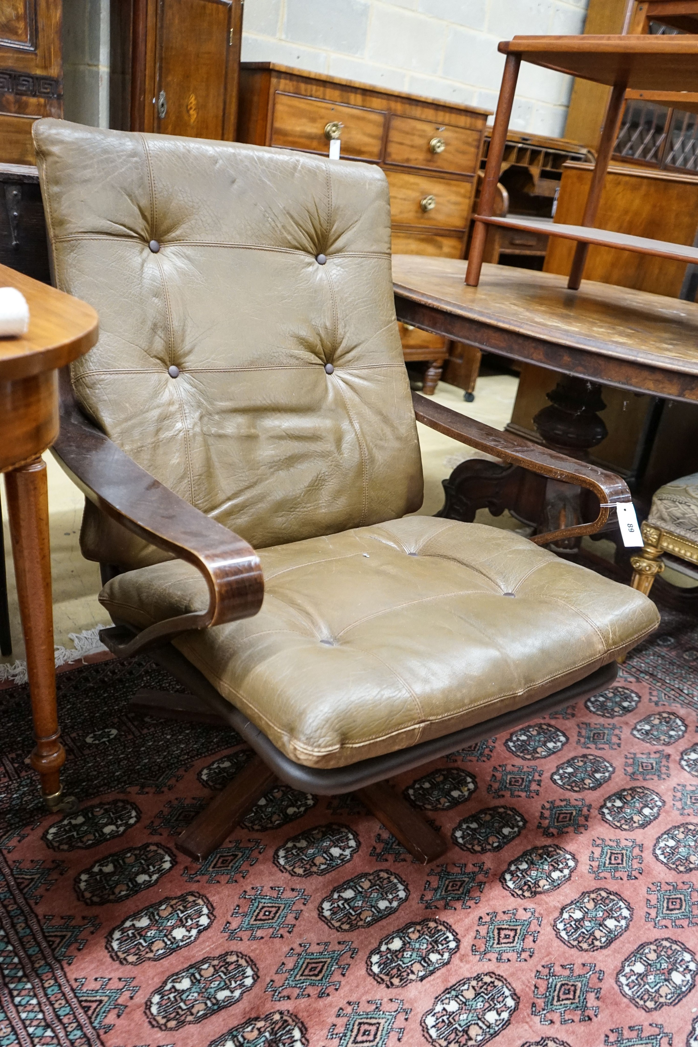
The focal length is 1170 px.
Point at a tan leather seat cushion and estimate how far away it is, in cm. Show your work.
Location: (393, 634)
Edges: (113, 617), (657, 617)
Size in the image = 657 - 113 = 544 px
Physical size ≈ 66.1 cm
Distance = focal length × physical size / size in the image = 1170 × 66.1 / 544 = 142.2 cm
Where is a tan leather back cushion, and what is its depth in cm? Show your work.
Location: (238, 323)
Edges: (68, 123), (373, 521)
Size in the image = √((373 - 68)² + (521 - 123)²) = 501 px
Physical size ≈ 70.1 cm
Distance = focal length × physical size / size in the image = 1170 × 70.1 / 501 = 163.7 cm
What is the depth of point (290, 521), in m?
1.68
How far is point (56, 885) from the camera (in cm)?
144.2
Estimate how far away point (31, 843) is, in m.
1.50
